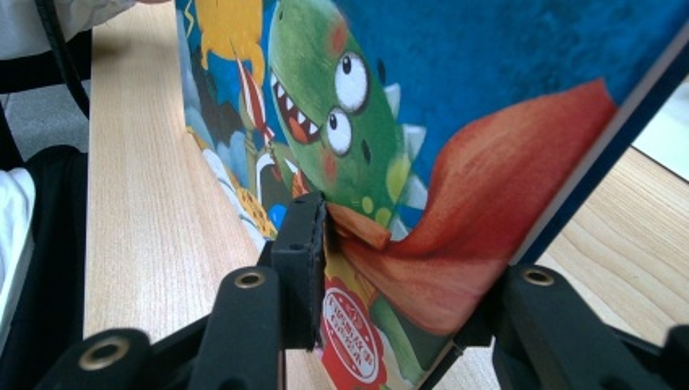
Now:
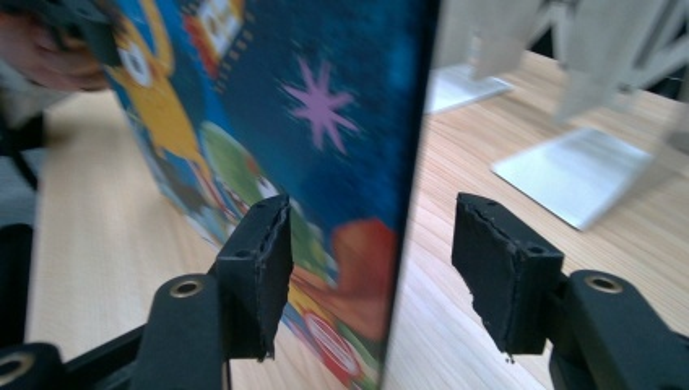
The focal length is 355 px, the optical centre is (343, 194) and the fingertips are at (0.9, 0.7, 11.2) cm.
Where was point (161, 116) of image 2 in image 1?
[222, 2]
